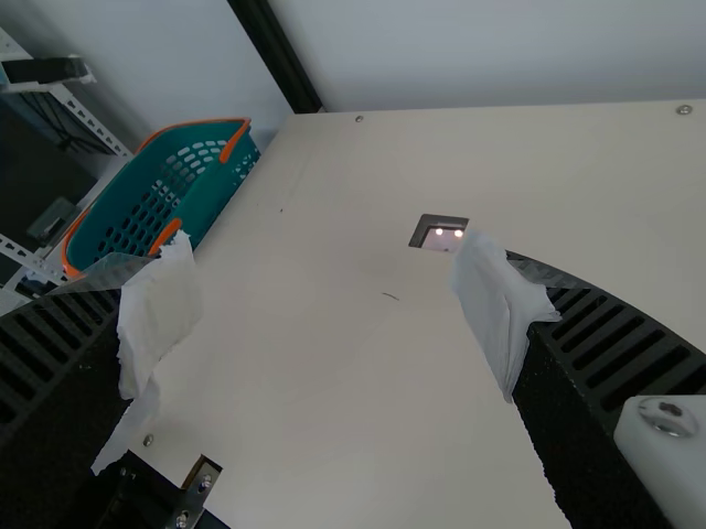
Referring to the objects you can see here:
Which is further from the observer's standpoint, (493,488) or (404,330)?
(404,330)

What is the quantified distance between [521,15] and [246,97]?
582 millimetres

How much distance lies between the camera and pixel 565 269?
0.433 m

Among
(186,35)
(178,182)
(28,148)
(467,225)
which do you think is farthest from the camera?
(28,148)

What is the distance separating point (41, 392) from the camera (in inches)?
2.68

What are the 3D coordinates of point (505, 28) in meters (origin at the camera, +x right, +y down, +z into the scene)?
(0.194, -0.301, 0.547)

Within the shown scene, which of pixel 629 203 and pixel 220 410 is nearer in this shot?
pixel 629 203

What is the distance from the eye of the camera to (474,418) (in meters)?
0.390

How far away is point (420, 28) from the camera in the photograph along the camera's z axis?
600mm

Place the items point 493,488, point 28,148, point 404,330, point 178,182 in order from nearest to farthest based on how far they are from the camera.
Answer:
point 493,488 → point 404,330 → point 178,182 → point 28,148

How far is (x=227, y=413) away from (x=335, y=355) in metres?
0.145

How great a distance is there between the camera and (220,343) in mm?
565

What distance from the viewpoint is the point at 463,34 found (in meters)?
0.579

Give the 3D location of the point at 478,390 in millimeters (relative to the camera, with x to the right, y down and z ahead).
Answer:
(116, 119, 403)

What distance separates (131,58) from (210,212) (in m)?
0.544

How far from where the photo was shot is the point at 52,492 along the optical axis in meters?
0.071

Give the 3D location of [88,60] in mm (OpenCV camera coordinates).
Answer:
(-671, -516, 1083)

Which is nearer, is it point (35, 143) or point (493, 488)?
point (493, 488)

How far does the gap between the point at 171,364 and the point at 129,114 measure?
949mm

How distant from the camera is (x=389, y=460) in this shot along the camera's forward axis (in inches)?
15.74

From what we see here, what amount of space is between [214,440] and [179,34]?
0.764 m

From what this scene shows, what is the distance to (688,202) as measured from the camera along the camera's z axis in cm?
41.6

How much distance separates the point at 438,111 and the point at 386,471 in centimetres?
49.9
